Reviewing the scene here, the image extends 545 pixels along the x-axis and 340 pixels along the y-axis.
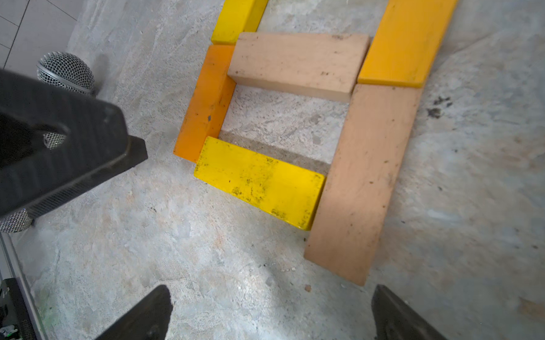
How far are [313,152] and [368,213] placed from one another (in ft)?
0.159

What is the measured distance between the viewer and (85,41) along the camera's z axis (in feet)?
1.095

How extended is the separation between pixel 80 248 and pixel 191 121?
20.8cm

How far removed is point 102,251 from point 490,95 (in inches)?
12.87

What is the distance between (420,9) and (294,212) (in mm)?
116

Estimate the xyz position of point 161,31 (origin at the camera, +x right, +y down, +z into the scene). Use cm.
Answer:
(-12.9, -14.8, 23.9)

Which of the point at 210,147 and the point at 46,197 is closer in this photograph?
the point at 46,197

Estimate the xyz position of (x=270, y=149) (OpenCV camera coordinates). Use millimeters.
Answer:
(-2, -13, 148)

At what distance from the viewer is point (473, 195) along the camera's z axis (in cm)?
9.7

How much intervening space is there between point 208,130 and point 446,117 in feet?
0.490

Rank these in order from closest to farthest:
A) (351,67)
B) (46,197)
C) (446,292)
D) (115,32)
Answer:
1. (46,197)
2. (446,292)
3. (351,67)
4. (115,32)

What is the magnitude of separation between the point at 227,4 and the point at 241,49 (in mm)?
49

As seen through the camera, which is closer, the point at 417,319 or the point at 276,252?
the point at 417,319

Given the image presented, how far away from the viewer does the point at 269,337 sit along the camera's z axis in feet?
0.404

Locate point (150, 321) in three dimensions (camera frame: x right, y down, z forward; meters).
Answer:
(-0.046, 0.054, 0.075)

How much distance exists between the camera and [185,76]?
0.673 ft

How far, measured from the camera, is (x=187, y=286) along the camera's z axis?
0.157 meters

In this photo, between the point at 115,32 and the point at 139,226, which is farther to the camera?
the point at 115,32

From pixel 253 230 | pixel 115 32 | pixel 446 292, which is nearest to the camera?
pixel 446 292

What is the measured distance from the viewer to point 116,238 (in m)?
0.206

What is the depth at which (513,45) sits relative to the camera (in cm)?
10.2

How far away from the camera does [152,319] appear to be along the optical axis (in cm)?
7.7

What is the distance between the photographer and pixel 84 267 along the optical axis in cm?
22.2
